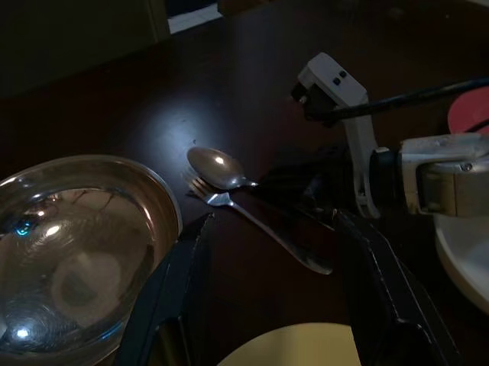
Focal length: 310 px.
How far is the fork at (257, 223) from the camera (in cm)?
29.9
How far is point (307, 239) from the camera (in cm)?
27.6
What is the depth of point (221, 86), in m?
0.432
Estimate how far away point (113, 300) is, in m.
0.218
